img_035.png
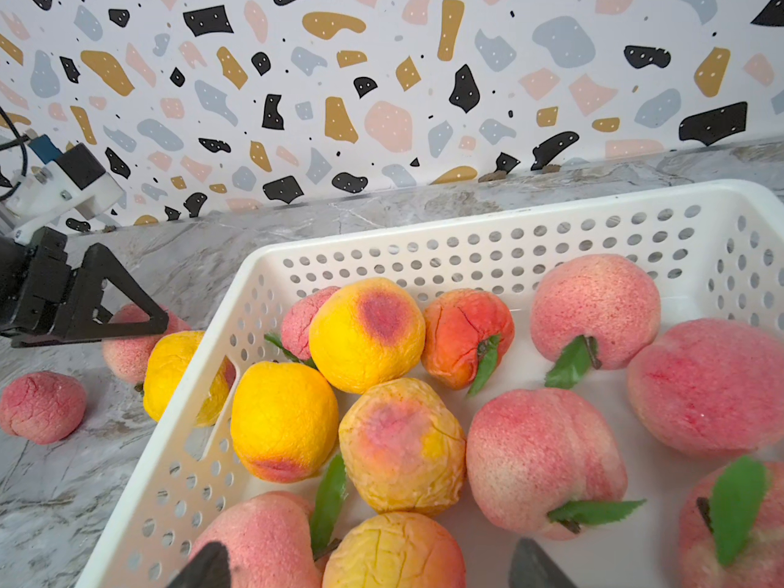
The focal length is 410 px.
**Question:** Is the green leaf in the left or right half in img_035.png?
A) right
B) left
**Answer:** A

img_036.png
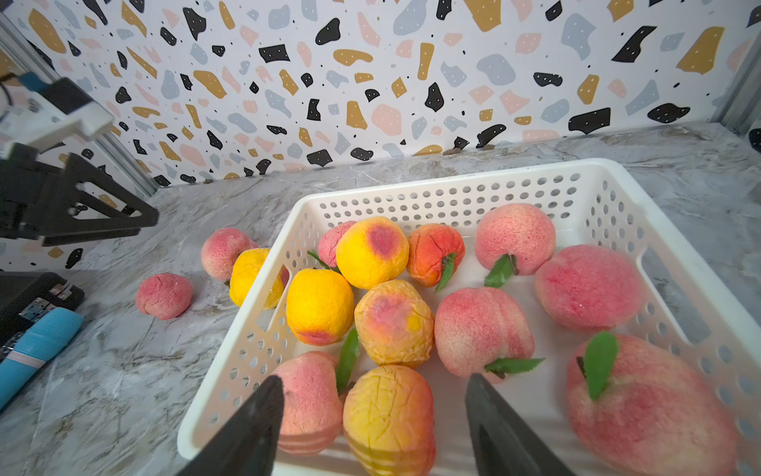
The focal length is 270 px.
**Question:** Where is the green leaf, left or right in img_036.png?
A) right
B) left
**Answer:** A

